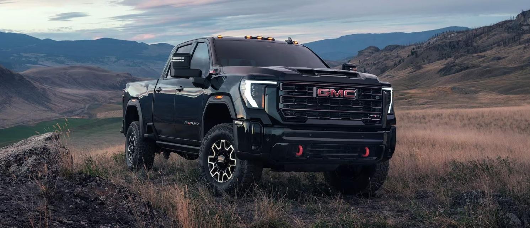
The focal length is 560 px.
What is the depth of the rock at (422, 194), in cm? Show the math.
Edges: (414, 195), (432, 195)
True span ≈ 23.8 cm
Span in the image = 432 - 414 = 18 px
Depth = focal length * true span / span in the image = 560 * 23.8 / 18 = 740.4 cm
